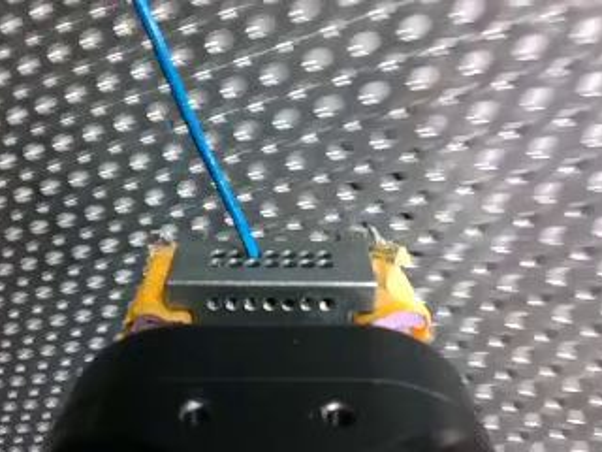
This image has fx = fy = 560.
Along the viewing direction, how far away is the spot at pixel (x=266, y=217)? Use a full sentence.
The spot at pixel (x=266, y=217) is at a depth of 303 mm.
Of the spot at pixel (x=237, y=430) and the grey connector at (x=271, y=283), is the latter farther from the camera?
Yes.
The spot at pixel (x=91, y=245) or the spot at pixel (x=292, y=174), farther from camera? Use a full sentence.
In terms of distance to the camera, between the spot at pixel (x=91, y=245) and the spot at pixel (x=292, y=174) the larger belongs to the spot at pixel (x=91, y=245).
